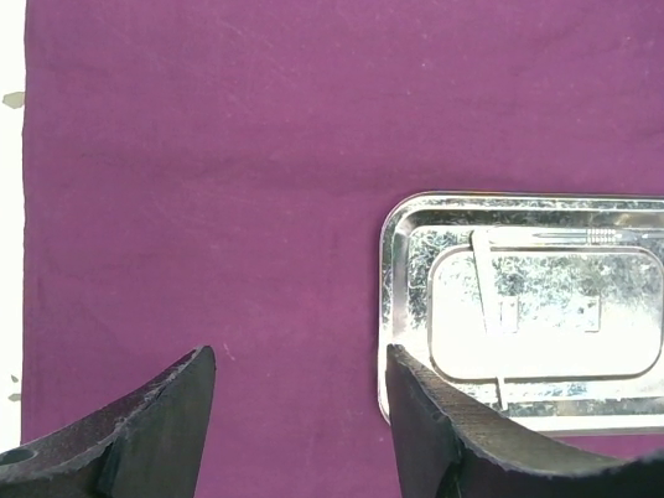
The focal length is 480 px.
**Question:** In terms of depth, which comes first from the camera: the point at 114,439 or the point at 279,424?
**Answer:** the point at 114,439

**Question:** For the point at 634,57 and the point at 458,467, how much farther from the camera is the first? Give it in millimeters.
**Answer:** 265 mm

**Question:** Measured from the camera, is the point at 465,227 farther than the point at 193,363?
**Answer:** yes

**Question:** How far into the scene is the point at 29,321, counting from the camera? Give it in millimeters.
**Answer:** 305 mm

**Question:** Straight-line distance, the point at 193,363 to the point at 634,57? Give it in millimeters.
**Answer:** 362 mm

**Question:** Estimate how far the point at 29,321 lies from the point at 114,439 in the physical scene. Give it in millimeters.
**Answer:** 277 mm

